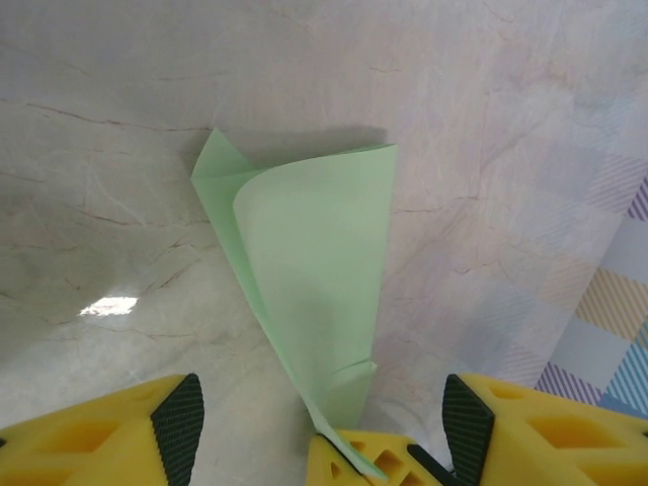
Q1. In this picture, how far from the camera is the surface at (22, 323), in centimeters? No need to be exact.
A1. It's 9 centimeters away.

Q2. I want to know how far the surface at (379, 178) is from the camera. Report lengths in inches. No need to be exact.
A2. Close to 6 inches.

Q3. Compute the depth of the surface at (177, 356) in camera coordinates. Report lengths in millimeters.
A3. Its depth is about 126 millimeters.

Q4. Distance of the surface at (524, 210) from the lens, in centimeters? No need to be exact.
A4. Roughly 28 centimeters from the viewpoint.

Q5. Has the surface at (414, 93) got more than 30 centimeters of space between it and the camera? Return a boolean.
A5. False

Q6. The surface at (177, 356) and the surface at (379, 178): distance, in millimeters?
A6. Straight line: 95 millimeters.

